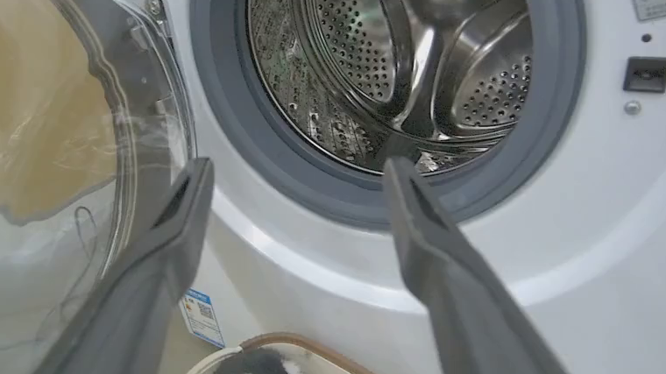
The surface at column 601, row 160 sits 30.7 cm from the camera.
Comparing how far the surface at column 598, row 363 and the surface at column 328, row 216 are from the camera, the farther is the surface at column 328, row 216.
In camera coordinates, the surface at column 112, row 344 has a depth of 6.4 cm.
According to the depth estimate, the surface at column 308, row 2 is 73.0 cm from the camera.
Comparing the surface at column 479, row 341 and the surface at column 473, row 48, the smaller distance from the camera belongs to the surface at column 479, row 341.
